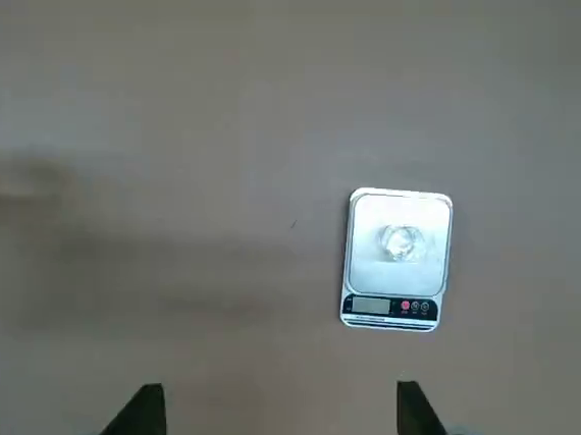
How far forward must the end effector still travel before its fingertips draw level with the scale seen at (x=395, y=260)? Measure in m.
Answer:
Looks like 0.401 m.
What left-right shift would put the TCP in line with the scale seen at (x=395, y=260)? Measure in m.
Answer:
0.133 m to the right, more or less.
